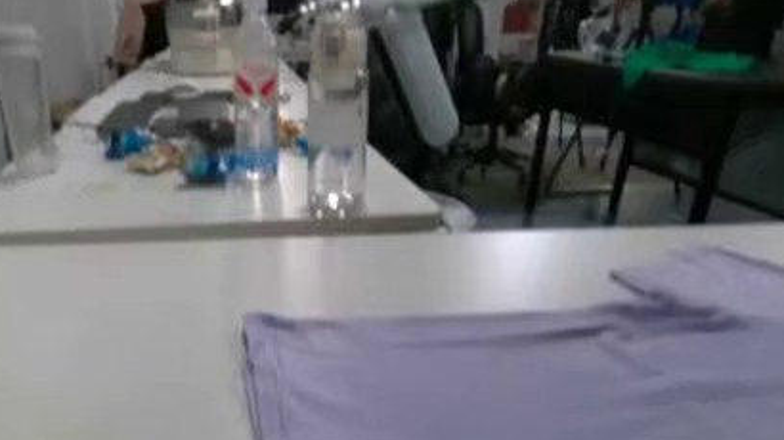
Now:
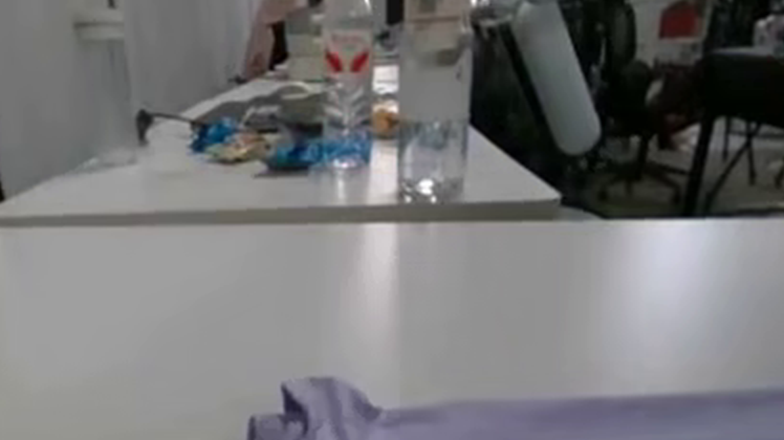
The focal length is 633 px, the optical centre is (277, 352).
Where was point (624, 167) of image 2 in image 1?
[478, 152]
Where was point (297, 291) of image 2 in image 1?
[250, 303]
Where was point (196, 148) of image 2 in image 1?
[110, 156]
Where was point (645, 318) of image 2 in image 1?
[512, 316]
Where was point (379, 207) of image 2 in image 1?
[295, 222]
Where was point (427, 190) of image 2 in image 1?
[334, 204]
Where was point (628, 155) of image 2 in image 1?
[481, 141]
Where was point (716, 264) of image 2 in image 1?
[557, 270]
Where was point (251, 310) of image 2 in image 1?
[218, 322]
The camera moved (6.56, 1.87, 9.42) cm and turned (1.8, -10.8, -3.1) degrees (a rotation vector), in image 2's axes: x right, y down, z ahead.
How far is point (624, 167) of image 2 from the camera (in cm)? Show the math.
In image 1: (478, 152)
Lens distortion: small
Without the rotation = (478, 152) rotated by (-1.8, 10.8, 3.1) degrees = (628, 173)
Shift in y = 173 - 167 = 6 px, too small to triangulate
Estimated depth ≈ 355.1 cm
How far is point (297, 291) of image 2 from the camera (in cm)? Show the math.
In image 1: (250, 303)
Lens distortion: small
Without the rotation = (250, 303) rotated by (-1.8, 10.8, 3.1) degrees = (372, 324)
Shift in x = 372 - 297 = 75 px
Pixels from centre = 372 - 277 = 95 px
Depth = (focal length * move right - pixels from centre * move ahead) / shift = (633 * 6.56 - 95 * 9.42) / 75 = (4152.48 - 894.9) / 75 = 3257.58 / 75 = 43.4 cm
